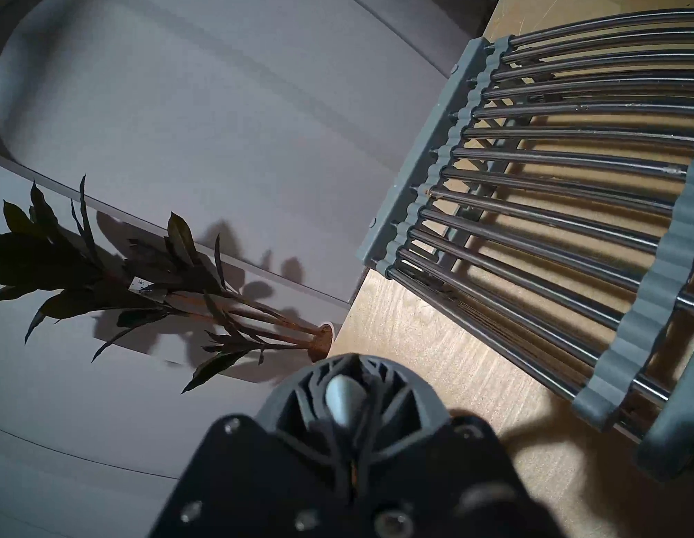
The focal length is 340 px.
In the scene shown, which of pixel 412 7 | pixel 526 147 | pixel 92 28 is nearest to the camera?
pixel 526 147

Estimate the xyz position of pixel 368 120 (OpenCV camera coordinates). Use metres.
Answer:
(0.098, -0.696, 1.533)

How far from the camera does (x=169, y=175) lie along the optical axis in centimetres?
142.5

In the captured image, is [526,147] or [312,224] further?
[312,224]

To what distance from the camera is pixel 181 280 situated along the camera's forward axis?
4.165 feet

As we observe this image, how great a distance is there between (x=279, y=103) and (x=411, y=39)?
83.9cm

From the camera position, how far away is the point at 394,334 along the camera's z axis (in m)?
0.344

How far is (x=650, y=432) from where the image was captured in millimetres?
86

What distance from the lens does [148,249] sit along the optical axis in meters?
1.248

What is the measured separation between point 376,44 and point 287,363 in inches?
61.54

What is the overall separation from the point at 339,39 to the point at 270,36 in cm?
30.4

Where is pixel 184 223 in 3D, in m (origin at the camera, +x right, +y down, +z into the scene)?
(-0.623, -0.173, 1.263)

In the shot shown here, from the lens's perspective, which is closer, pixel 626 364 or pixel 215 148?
pixel 626 364

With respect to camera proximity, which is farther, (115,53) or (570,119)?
(115,53)

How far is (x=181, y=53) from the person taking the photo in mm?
1310

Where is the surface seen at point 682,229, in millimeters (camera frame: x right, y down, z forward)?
(123, -14, 100)

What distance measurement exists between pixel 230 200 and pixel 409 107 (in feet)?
3.198

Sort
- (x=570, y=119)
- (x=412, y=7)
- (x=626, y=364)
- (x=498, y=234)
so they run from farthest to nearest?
(x=412, y=7)
(x=570, y=119)
(x=498, y=234)
(x=626, y=364)

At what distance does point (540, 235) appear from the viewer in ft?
0.799

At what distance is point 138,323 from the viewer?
120.9 centimetres

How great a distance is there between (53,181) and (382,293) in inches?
61.63

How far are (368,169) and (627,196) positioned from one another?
68.09 inches

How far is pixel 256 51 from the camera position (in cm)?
127.5
